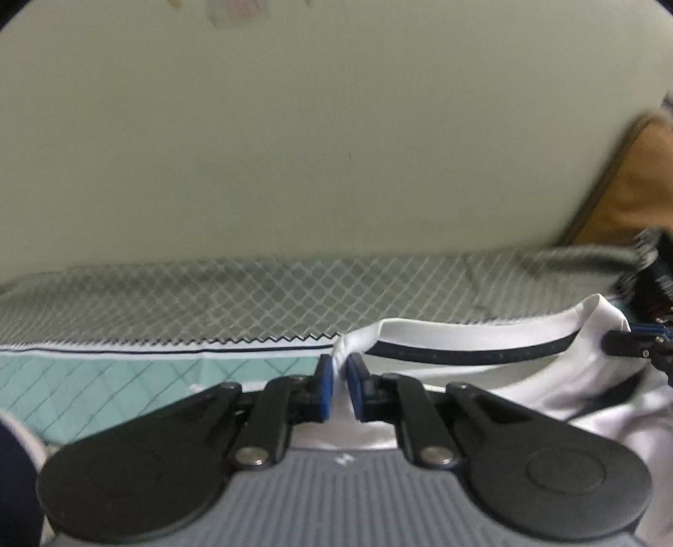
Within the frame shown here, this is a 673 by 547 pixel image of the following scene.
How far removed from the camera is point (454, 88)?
0.606 ft

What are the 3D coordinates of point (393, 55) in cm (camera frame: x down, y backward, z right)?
(-14.9, -16.2, 3.1)

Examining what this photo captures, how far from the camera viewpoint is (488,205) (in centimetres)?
27.3

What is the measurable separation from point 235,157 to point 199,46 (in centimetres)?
8.3

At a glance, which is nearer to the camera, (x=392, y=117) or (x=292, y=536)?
(x=292, y=536)

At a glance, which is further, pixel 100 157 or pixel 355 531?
pixel 100 157

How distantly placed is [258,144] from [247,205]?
49mm

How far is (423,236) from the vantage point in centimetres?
28.4

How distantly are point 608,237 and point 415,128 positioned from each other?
0.276m

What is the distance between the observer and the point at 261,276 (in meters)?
0.251

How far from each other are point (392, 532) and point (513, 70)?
0.901 ft

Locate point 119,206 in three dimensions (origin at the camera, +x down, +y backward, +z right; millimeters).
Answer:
(-61, -189, -170)

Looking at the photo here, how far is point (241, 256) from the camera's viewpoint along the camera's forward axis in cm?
25.4

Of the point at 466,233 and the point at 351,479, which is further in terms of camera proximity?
the point at 466,233

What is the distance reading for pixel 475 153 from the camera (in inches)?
8.99

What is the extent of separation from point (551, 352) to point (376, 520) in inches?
7.23

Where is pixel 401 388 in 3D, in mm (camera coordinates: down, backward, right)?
(31, -94, 17)

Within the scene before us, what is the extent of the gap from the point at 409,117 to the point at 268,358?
19.6cm

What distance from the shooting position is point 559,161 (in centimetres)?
24.5

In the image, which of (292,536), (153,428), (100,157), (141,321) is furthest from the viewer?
(141,321)

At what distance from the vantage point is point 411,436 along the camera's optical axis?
6.7 centimetres

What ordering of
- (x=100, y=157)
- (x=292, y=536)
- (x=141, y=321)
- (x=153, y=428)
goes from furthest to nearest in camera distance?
(x=141, y=321) > (x=100, y=157) > (x=153, y=428) > (x=292, y=536)

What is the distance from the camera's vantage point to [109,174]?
16.9cm
